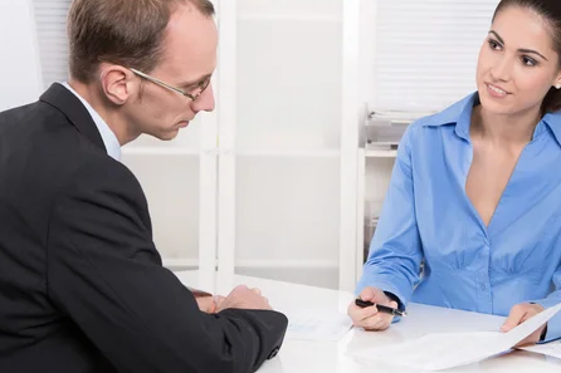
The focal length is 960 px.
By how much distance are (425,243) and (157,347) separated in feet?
3.41

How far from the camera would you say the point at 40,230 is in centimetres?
134

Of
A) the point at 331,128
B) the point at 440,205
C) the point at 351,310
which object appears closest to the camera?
the point at 351,310

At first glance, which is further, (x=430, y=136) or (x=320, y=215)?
(x=320, y=215)

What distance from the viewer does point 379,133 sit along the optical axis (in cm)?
346

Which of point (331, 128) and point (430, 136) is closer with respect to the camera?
point (430, 136)

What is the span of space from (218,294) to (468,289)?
58 cm

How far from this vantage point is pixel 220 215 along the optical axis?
135 inches

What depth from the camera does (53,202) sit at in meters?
1.33

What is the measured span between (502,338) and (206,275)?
0.90 meters

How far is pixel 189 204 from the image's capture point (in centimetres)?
351

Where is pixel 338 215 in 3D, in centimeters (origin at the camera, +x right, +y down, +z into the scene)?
(21, 11, 348)

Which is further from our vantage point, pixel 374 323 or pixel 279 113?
pixel 279 113

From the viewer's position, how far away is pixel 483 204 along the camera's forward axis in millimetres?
2252

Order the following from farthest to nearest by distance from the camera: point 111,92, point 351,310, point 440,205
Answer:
point 440,205, point 351,310, point 111,92

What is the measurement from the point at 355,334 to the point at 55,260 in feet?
2.13

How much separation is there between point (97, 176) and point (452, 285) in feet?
3.72

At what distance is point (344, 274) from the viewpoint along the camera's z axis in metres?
3.42

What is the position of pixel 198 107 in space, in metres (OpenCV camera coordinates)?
(-0.14, -0.13, 1.62)

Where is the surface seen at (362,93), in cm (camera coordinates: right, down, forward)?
(32, -36, 369)

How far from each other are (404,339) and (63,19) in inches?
93.5

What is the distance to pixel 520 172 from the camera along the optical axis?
2202 mm

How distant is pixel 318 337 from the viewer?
1720mm
